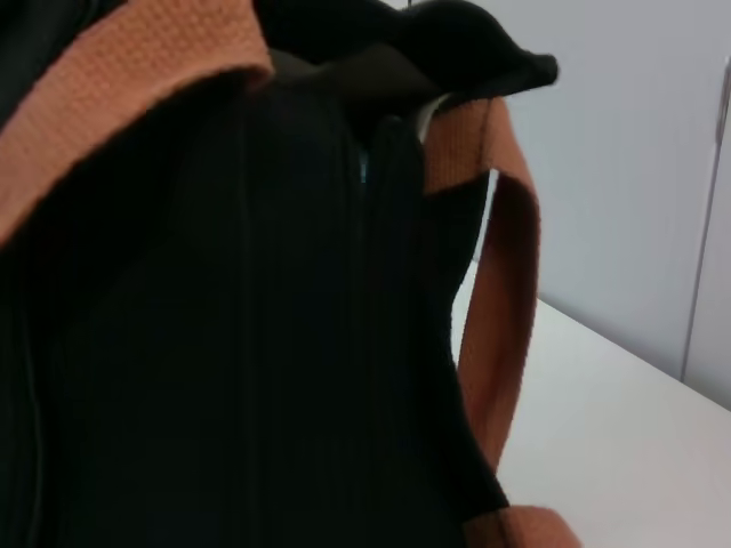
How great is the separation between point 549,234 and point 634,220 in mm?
97

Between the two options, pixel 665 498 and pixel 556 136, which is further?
pixel 556 136

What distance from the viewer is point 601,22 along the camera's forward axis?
1.652 ft

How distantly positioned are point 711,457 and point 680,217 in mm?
157

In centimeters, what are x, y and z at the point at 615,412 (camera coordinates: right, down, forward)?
(16.3, 9.2, 47.0)

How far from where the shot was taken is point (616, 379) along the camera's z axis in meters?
0.506

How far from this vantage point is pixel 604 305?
0.553 meters

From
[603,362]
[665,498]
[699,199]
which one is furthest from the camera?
[603,362]

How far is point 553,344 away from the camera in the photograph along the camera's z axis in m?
0.557

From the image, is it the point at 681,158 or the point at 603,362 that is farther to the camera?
the point at 603,362

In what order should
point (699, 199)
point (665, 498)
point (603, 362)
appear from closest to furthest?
point (665, 498) < point (699, 199) < point (603, 362)

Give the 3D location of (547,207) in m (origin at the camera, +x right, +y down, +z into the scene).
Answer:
(0.149, -0.059, 0.594)

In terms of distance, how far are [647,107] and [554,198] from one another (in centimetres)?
11.9

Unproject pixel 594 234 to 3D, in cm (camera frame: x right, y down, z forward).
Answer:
(17.4, -3.2, 54.8)

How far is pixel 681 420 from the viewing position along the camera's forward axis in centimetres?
45.9

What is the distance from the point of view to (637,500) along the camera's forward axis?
394mm

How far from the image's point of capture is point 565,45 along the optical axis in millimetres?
540

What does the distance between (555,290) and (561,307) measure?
0.051 ft

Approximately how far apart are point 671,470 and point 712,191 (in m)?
0.178

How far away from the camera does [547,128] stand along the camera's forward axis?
57.4 cm

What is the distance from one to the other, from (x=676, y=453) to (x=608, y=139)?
0.752 ft

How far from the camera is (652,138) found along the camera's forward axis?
481 mm

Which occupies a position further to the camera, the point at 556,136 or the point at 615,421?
the point at 556,136
